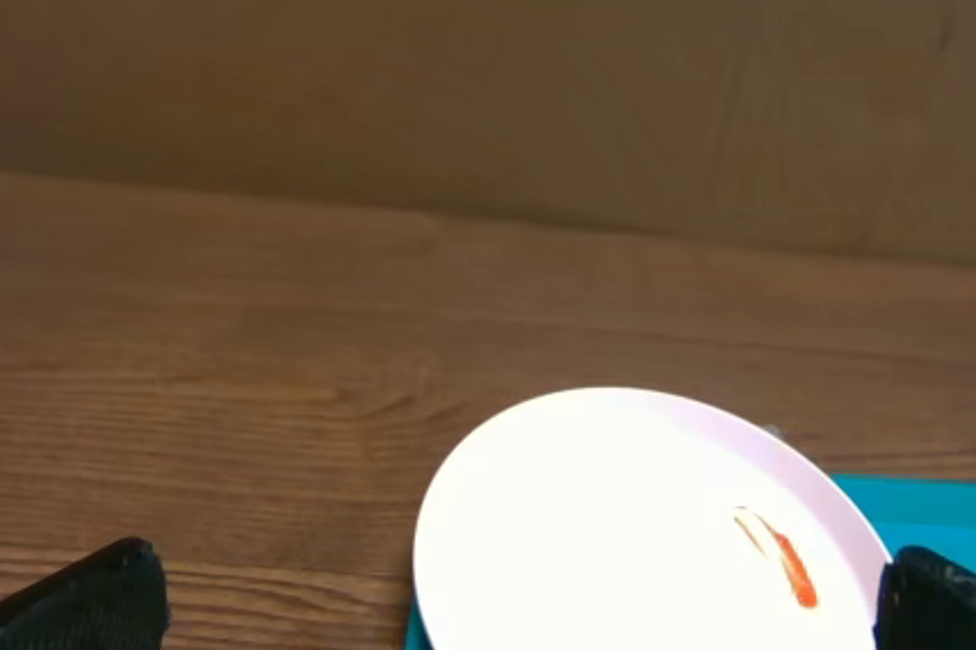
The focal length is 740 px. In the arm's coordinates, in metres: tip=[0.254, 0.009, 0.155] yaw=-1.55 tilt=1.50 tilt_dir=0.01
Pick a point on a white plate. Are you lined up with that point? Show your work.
White plate: pixel (607, 603)
Going straight down, the gripper lands: below the picture
Offset right in the picture ≈ 0.054 m
Offset up in the picture ≈ 0.130 m
Picture right, in the arm's axes = (cos(yaw), sin(yaw)) = (cos(-1.55), sin(-1.55)) = (0.021, -1.000)
Picture up, in the arm's axes = (-sin(yaw), cos(yaw)) = (1.000, 0.021)
Move = offset right * picture right + offset up * picture up = 0.054 * (0.021, -1.000) + 0.130 * (1.000, 0.021) = (0.131, -0.051) m
Target = tip + move = (0.254, 0.009) + (0.131, -0.051) = (0.385, -0.042) m
Length of the move = sqrt(0.131^2 + (-0.051)^2) = 0.141 m
Lined up (within 0.02 m)? 0.141 >= 0.02, so no
